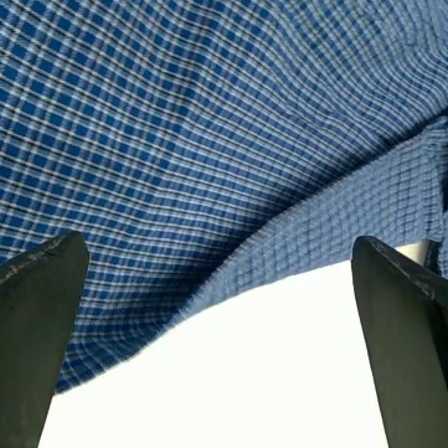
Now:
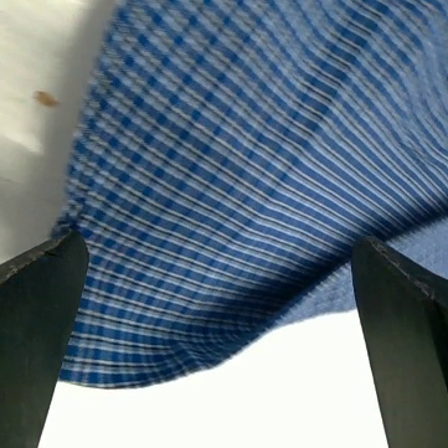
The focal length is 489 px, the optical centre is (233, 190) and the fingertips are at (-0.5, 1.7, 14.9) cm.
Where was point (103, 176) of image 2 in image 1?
out of view
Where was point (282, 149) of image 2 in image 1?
[156, 138]
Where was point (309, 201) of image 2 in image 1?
[201, 183]
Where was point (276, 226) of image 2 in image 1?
[172, 213]
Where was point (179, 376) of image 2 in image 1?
[98, 375]
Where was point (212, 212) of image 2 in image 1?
[100, 211]
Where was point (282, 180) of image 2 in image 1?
[165, 167]
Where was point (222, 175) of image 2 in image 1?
[100, 173]
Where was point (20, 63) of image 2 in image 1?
out of view
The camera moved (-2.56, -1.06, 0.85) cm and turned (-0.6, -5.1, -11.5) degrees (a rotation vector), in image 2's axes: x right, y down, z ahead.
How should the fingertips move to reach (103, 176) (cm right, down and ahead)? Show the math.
Same point in image 1: out of view, so can't triangulate
Estimated depth ≈ 15.6 cm
Right of the camera = (x - centre x) * depth / focal length = (103 - 233) * 15.6 / 489 = -4.1 cm
Down from the camera = (y - centre y) * depth / focal length = (176 - 190) * 15.6 / 489 = -0.4 cm
From the fingertips = (right, down, depth) - fingertips = (-4.1, -0.4, 15.6) - (-0.5, 1.7, 14.9) = (-3.6, -2.1, 0.7) cm
Between the fingers? no
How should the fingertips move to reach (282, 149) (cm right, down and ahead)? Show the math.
Same point in image 1: (156, 138)
Lens distortion: small
With the camera's turn undone = (156, 138) rotated by (0.6, 5.1, 11.5) degrees = (212, 123)
Shift in x = 212 - 282 = -70 px
Pixels from centre = 212 - 233 = -21 px
Depth = (focal length * move right - pixels from centre * move ahead) / shift = (489 * (-2.56) - (-21) * 0.85) / (-70) = (-1251.84 - (-17.85)) / (-70) = -1233.99 / (-70) = 17.6 cm
Right of the camera = (x - centre x) * depth / focal length = (282 - 233) * 17.6 / 489 = 1.8 cm
Down from the camera = (y - centre y) * depth / focal length = (149 - 190) * 17.6 / 489 = -1.5 cm
From the fingertips = (right, down, depth) - fingertips = (1.8, -1.5, 17.6) - (-0.5, 1.7, 14.9) = (2.3, -3.2, 2.7) cm
Between the fingers? no
